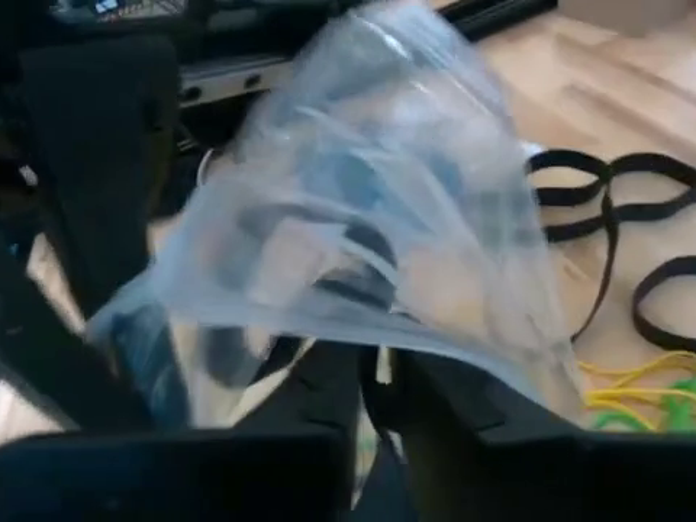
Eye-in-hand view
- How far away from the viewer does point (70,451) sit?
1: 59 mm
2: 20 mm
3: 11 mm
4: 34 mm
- 4
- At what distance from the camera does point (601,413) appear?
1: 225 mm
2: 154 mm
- 1
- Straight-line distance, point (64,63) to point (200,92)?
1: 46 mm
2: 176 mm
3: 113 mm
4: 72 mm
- 1
